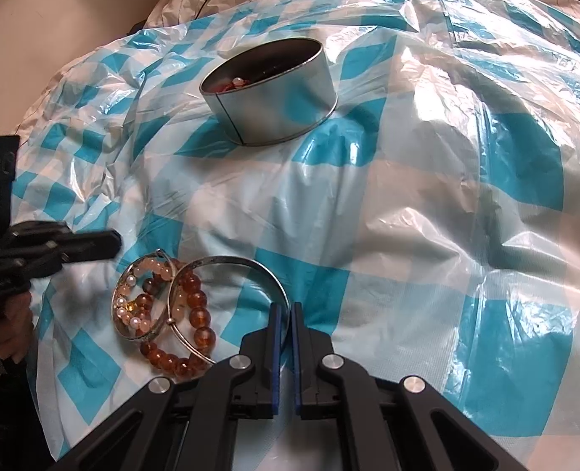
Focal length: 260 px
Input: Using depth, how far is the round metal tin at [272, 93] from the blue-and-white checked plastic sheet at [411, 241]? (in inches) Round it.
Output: 5
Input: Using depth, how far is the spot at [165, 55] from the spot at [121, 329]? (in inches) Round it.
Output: 23
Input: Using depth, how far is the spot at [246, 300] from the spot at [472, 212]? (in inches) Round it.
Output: 5
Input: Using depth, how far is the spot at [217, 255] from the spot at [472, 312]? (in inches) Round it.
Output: 5
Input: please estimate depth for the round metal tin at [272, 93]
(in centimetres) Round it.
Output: 15
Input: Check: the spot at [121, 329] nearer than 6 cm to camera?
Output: No
